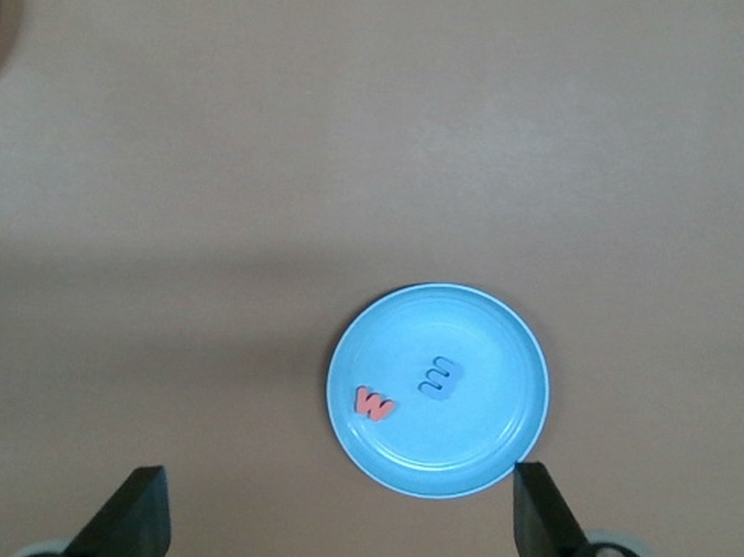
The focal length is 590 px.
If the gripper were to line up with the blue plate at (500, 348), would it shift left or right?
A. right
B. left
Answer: A. right
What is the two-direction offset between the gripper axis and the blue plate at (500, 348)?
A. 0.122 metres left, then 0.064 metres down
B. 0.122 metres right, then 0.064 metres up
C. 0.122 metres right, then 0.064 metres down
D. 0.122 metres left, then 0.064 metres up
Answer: C. 0.122 metres right, then 0.064 metres down
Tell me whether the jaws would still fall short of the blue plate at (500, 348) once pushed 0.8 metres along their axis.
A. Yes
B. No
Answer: B. No
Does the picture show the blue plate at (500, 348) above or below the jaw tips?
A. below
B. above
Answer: B. above
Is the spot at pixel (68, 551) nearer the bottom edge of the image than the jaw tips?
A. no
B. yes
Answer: B. yes
